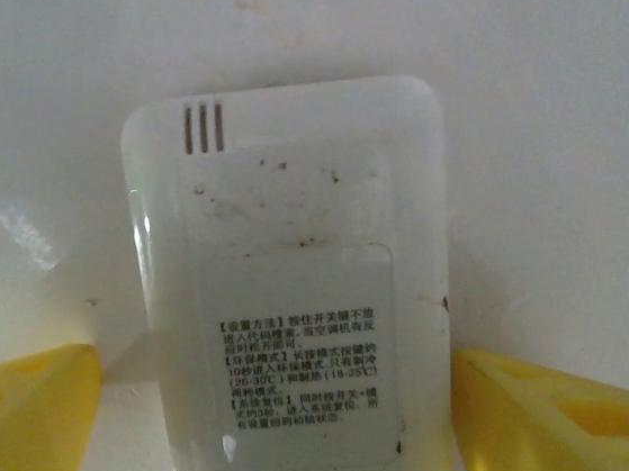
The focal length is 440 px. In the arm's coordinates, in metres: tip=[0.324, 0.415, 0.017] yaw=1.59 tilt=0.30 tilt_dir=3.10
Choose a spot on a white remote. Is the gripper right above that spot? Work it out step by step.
White remote: at (291, 277)
Going straight down, the gripper lands at: (273, 367)
Gap right in the picture ≈ 0.002 m
Gap up in the picture ≈ 0.025 m
Picture right, in the arm's axes = (cos(yaw), sin(yaw)) = (cos(1.59), sin(1.59)) = (-0.019, 1.000)
Picture up, in the arm's axes = (-sin(yaw), cos(yaw)) = (-1.000, -0.019)
Move = gap right · picture right + gap up · picture up = 0.002 · (-0.019, 1.000) + 0.025 · (-1.000, -0.019) = (-0.025, 0.002) m
Target = tip + move = (0.324, 0.415) + (-0.025, 0.002) = (0.299, 0.417) m
Distance to move = √((-0.025)² + 0.002²) = 0.025 m
Lined up (within 0.02 m)? 0.025 ≥ 0.02, so no
